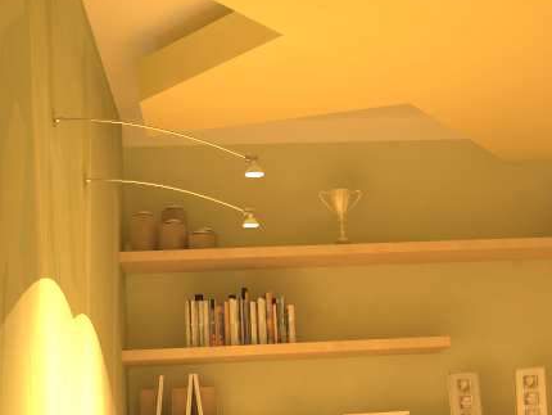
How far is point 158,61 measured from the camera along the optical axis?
3966 millimetres

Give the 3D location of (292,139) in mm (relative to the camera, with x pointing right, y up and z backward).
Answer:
(74, 300, -5100)

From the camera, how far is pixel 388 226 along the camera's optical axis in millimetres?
5026

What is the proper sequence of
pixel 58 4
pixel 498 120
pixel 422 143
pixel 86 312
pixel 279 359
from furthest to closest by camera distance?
pixel 422 143, pixel 279 359, pixel 498 120, pixel 86 312, pixel 58 4

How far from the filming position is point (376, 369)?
4.88m

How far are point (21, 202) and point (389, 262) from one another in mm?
2685

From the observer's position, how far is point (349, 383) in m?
4.86

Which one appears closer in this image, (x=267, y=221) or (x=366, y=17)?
(x=366, y=17)

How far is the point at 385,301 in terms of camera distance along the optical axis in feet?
16.2

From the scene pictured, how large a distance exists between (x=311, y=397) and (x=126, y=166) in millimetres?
1285

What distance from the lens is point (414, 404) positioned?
4848 millimetres

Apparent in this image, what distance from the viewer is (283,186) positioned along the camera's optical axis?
5.05 metres

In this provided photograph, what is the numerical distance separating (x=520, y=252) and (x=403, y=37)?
5.35 ft

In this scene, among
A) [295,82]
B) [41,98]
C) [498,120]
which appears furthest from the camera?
[498,120]

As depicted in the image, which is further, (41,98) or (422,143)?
(422,143)

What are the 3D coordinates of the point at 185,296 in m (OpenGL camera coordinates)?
(-0.39, -0.38, -4.92)

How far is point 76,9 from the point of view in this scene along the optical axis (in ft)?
11.9

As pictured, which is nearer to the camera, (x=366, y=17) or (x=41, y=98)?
(x=41, y=98)

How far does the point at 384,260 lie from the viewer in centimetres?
487

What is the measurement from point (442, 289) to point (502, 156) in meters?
0.64

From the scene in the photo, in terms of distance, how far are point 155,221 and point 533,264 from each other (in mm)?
1670

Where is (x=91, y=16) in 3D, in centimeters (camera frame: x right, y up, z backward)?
(-61, 63, -392)

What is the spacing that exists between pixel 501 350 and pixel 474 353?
0.12m
